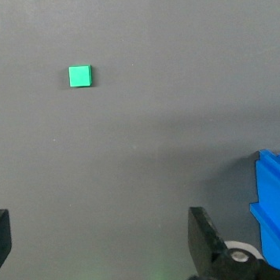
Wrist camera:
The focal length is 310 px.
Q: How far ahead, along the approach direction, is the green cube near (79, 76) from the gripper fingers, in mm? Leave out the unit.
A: 393
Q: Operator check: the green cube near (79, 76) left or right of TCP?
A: left
